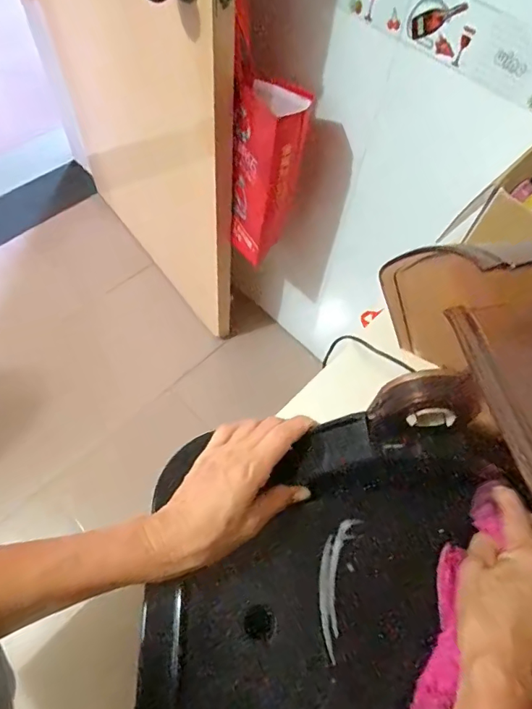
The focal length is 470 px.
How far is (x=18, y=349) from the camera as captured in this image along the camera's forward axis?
1420 mm

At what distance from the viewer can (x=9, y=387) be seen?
1365 millimetres

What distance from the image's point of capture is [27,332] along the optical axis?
4.781ft

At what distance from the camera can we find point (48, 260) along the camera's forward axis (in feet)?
5.03

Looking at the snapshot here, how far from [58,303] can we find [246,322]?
627 millimetres

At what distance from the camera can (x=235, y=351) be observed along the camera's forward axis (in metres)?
1.39

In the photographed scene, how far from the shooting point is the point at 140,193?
186.8cm

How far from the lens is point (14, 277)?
1.50m

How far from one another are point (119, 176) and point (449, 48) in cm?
150.9

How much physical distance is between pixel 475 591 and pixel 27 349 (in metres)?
1.42

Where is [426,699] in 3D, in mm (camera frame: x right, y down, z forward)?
(108, 231, 322)

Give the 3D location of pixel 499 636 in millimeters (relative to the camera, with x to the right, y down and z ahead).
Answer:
(143, 172, 294)

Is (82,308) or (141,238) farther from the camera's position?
(141,238)

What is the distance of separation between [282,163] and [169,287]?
796 millimetres

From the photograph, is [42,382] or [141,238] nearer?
[42,382]

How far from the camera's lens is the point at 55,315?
149.7cm

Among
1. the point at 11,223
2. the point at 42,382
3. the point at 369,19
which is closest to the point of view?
the point at 369,19

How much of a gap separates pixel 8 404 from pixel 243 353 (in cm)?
69.1

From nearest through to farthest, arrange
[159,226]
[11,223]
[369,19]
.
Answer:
[369,19] → [11,223] → [159,226]

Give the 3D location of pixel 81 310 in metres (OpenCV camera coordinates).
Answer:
(-0.596, -0.144, 1.506)

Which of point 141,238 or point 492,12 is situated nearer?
point 492,12

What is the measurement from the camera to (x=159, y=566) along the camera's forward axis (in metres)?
0.32

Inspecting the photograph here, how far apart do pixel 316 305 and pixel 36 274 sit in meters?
0.92
